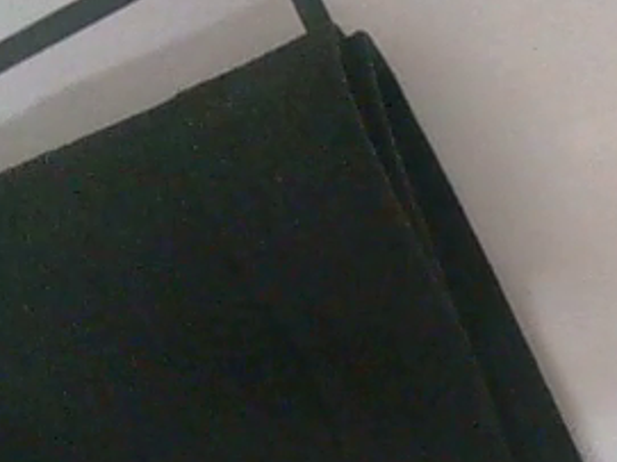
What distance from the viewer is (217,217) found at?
13.2 cm

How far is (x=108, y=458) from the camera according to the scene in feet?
0.465

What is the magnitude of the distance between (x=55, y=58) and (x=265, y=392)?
57mm

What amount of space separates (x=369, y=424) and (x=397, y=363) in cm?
1.1

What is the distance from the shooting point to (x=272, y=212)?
0.129 metres

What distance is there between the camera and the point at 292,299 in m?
0.132

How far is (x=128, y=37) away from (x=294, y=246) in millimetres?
38

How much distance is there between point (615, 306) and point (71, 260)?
0.265 feet

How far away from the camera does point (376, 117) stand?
0.125 meters

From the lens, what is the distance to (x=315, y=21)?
129 mm

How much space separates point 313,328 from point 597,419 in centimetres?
4.4

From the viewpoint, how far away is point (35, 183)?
13.6 cm

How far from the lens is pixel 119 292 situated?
138 mm

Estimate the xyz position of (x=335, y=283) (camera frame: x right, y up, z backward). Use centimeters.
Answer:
(0.4, -0.8, -12.9)

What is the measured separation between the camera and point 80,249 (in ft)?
0.454

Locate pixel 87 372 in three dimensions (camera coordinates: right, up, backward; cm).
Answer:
(-3.3, -2.2, -14.0)

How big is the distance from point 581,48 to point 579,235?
0.085 ft

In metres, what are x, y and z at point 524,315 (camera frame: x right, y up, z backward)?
(0.031, -0.012, -0.128)
